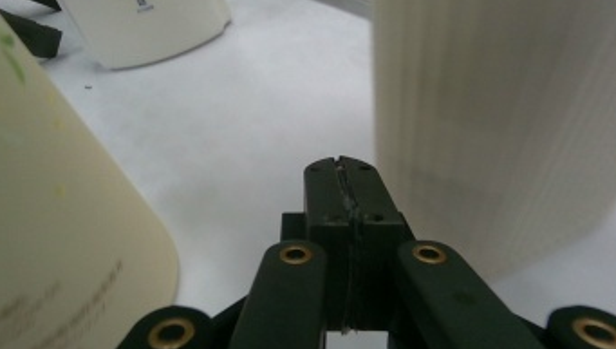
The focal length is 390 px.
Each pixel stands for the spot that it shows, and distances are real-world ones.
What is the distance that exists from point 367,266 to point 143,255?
0.089m

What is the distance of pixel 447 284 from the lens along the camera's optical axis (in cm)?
6.4

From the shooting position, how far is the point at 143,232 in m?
0.139

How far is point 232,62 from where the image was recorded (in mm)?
252

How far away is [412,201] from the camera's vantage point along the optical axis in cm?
12.1

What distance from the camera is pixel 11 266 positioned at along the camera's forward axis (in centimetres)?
9.1

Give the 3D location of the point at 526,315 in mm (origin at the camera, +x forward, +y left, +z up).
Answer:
(132, -73, -47)

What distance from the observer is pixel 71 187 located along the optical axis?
10.4cm

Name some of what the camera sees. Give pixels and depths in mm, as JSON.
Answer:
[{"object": "cream bottle", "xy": [526, 96], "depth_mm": 87}, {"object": "green bottle", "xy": [20, 214], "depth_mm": 90}]

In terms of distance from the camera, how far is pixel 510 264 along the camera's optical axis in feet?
0.460

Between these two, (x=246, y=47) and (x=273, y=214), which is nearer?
(x=273, y=214)

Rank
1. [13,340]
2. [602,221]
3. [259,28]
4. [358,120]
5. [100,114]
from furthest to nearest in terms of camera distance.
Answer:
[259,28] → [100,114] → [358,120] → [602,221] → [13,340]

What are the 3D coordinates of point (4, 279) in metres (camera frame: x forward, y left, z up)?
(0.091, 0.072, -0.025)

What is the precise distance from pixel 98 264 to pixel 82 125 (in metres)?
0.042

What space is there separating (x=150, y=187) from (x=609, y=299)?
193 millimetres

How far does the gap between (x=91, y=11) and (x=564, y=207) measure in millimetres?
262

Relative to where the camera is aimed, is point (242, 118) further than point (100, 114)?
No

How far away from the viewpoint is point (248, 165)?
7.62 inches
